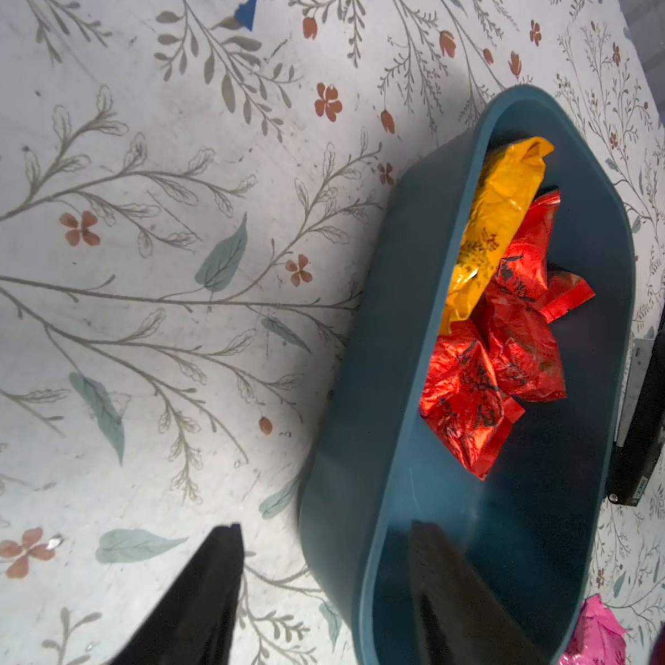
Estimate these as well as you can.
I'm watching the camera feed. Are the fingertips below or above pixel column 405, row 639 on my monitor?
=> Above
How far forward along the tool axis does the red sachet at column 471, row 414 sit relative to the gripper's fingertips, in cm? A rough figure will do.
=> Around 9 cm
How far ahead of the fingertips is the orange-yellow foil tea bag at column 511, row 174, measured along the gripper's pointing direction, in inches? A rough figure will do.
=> Around 4 in
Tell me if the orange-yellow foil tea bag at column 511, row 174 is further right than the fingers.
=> Yep
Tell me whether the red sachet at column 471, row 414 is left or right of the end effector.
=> Right
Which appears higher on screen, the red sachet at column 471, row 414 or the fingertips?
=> The red sachet at column 471, row 414
